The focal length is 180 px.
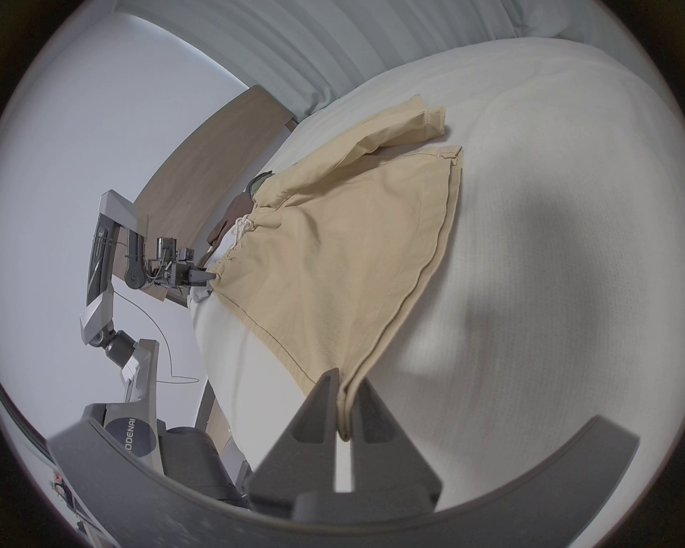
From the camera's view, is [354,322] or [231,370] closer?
[354,322]

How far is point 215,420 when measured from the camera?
89.2 cm

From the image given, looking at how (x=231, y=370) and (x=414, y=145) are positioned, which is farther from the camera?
(x=231, y=370)

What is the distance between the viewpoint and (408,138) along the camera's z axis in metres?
0.174

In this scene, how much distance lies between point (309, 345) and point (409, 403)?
0.082m

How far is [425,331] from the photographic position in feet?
0.339

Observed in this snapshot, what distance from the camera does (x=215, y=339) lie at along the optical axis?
30.7 centimetres

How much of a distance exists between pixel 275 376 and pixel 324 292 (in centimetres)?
10.4

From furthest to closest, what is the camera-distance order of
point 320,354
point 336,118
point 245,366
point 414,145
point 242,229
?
point 336,118, point 242,229, point 245,366, point 414,145, point 320,354

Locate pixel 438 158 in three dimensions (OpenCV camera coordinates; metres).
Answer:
(0.093, -0.111, 0.147)

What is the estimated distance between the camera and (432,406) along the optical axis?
0.272 ft

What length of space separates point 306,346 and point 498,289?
5.68 inches

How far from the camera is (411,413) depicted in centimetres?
8.8

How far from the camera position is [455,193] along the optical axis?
122 millimetres

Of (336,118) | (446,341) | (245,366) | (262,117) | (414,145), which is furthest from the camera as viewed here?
(262,117)

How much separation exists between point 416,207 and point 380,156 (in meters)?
0.106

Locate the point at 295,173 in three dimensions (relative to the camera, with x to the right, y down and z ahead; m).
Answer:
(-0.069, -0.150, 0.250)

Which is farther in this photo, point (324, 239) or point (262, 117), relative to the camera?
point (262, 117)

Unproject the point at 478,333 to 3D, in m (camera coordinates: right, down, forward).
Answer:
(0.075, 0.033, 0.085)

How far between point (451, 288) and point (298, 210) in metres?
0.213

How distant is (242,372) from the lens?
20.7 centimetres

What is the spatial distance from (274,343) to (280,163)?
0.758 m

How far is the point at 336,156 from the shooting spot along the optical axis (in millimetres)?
201
